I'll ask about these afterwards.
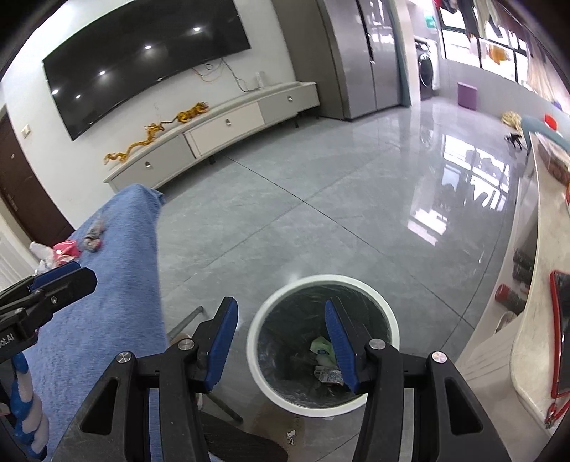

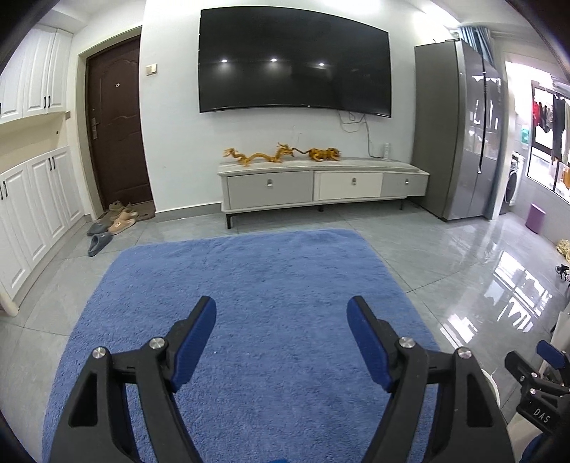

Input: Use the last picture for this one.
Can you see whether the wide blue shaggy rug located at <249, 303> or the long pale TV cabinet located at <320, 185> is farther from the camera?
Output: the long pale TV cabinet
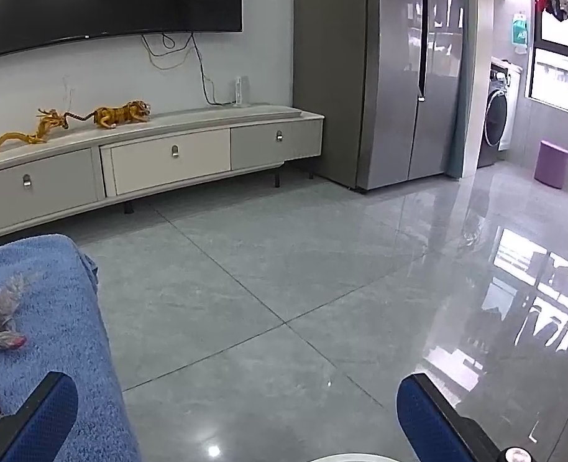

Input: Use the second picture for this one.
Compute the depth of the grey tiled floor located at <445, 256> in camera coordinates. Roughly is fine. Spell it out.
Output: forty-six inches
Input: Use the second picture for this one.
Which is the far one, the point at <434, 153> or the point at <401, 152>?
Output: the point at <401, 152>
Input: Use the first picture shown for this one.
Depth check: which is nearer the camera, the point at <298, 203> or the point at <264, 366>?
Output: the point at <264, 366>
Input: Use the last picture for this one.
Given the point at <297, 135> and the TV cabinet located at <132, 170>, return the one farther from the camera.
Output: the point at <297, 135>
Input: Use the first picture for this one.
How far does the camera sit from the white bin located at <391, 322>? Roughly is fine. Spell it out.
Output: twelve inches
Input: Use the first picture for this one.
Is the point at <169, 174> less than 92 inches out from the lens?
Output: yes
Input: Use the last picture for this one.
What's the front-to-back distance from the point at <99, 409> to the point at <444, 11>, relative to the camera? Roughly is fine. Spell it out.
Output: sixty-four inches
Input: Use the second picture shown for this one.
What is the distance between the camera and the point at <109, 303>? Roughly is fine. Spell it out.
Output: twelve inches
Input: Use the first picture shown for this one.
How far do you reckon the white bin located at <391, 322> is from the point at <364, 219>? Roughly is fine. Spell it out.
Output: twenty-three inches
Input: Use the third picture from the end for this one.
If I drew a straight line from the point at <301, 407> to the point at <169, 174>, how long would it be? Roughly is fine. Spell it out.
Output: sixty-one inches
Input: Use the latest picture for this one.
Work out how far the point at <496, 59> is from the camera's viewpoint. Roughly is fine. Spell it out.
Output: one hundred three inches
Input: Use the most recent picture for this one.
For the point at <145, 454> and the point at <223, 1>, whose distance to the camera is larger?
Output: the point at <223, 1>
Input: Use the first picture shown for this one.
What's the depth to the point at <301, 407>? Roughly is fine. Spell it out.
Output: ten inches
